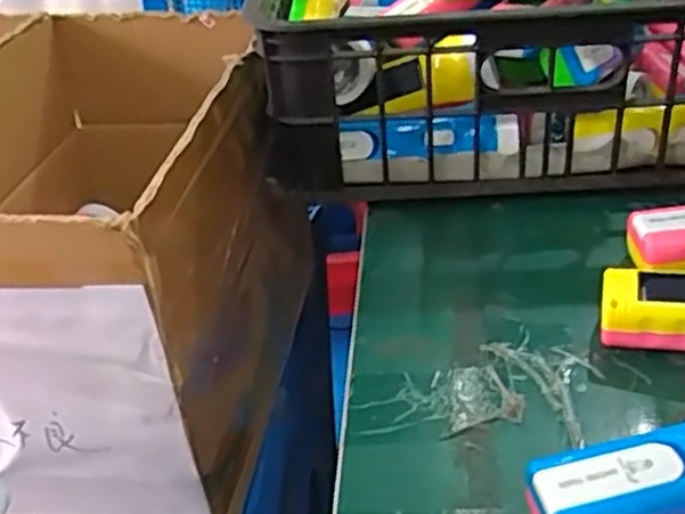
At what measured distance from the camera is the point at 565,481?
327mm

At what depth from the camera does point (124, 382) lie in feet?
1.557

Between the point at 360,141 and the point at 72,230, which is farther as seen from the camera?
the point at 360,141

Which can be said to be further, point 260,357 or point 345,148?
point 260,357

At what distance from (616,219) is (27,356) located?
0.378 m

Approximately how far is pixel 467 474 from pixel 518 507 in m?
0.030

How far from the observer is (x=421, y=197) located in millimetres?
584

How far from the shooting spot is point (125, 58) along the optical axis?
73.9 cm

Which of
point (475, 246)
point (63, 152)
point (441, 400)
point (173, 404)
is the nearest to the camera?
point (441, 400)

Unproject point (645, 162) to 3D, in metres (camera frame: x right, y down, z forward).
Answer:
(0.214, -0.067, 0.564)

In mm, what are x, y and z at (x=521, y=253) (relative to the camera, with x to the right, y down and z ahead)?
(115, -2, 520)

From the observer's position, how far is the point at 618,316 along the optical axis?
0.419m

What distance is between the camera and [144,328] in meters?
0.454

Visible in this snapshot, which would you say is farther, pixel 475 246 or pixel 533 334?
pixel 475 246

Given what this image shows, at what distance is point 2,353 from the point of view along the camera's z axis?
477mm

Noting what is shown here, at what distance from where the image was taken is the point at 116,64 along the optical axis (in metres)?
0.744

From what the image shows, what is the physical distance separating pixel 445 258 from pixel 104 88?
405 mm

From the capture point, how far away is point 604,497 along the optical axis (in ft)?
1.060

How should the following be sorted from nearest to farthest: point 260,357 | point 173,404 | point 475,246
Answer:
1. point 173,404
2. point 475,246
3. point 260,357

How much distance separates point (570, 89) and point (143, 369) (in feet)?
1.065

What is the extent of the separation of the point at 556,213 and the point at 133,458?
319 mm

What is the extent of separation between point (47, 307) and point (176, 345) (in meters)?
0.072

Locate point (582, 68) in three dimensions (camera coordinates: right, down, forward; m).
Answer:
(0.159, -0.124, 0.528)
